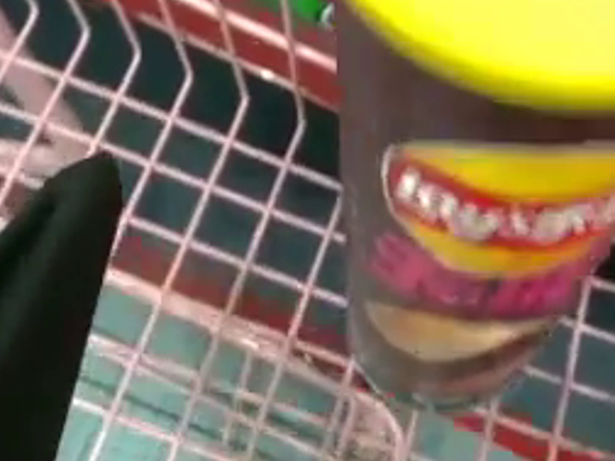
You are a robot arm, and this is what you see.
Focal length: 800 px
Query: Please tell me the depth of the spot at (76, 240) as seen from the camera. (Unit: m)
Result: ~0.117 metres
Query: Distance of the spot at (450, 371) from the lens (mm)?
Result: ~223 millimetres
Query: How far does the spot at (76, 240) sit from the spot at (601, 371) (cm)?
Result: ~78.2 centimetres
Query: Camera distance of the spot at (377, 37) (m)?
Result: ~0.111 metres
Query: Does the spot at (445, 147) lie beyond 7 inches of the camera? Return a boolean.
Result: false
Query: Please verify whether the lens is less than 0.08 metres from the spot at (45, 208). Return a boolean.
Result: false
